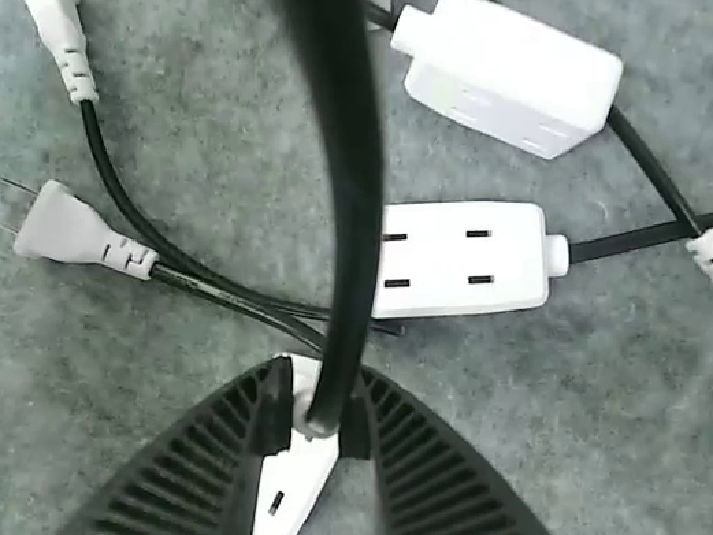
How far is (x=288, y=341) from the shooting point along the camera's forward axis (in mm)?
193

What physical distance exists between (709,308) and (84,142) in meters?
0.201

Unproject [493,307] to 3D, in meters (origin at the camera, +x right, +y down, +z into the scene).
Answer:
(0.037, 0.011, 0.167)

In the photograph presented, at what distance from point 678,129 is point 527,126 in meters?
0.048

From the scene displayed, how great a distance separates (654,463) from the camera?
178mm

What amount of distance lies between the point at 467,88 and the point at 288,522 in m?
0.125

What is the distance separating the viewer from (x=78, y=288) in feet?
0.663

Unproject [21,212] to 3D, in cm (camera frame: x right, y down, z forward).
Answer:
(-11.4, -1.9, 20.9)

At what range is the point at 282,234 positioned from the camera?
7.76 inches

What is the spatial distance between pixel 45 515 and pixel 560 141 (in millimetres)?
193

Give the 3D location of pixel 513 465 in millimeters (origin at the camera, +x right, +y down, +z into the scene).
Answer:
(46, 58, 182)

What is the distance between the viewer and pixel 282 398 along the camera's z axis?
11.7cm

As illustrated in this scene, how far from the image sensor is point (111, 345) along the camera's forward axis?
0.650 ft

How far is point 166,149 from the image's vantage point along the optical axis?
206 mm

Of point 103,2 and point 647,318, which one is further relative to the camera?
point 103,2

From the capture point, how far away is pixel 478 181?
18.7cm

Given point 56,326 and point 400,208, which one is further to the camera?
point 56,326

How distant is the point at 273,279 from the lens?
0.196m

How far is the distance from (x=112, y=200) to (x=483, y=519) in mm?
163

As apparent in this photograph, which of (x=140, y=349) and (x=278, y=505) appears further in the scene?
(x=140, y=349)

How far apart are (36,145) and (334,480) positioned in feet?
0.492
